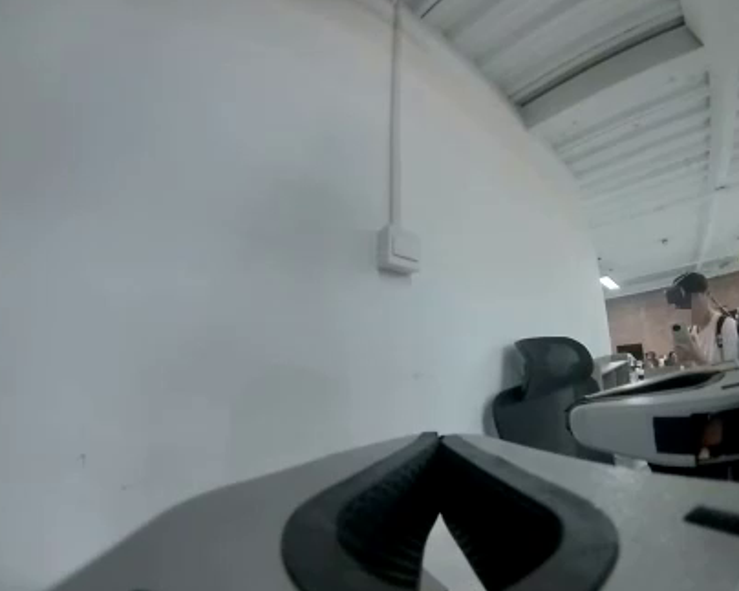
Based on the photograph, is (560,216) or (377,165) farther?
(560,216)

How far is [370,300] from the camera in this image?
21.70 inches

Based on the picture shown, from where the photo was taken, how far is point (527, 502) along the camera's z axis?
0.173 ft

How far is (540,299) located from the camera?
0.98m

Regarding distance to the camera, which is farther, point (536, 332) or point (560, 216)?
point (560, 216)

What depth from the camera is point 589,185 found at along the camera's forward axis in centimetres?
215.0

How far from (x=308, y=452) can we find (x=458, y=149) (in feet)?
3.20

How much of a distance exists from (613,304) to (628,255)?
2043mm

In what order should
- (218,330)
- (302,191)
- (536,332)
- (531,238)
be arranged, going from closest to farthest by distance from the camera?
(218,330)
(302,191)
(536,332)
(531,238)

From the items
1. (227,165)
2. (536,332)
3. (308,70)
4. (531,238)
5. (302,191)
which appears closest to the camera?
(227,165)

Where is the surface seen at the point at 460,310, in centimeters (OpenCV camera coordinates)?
(23.3, 3.8, 68.8)

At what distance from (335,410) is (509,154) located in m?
1.34

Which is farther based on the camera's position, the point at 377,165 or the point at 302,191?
the point at 377,165

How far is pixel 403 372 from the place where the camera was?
0.55m

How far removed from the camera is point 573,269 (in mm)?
1337

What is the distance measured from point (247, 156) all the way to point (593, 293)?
6.871 feet

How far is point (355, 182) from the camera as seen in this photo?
0.59 meters

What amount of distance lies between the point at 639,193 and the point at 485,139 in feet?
8.77

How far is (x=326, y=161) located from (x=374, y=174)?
11.9 centimetres

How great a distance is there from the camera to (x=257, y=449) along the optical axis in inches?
15.26

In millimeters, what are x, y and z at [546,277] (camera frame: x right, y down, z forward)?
(778, -89, 1062)

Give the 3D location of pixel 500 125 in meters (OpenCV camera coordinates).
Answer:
(0.623, -0.889, 1.178)

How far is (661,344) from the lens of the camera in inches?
153.37
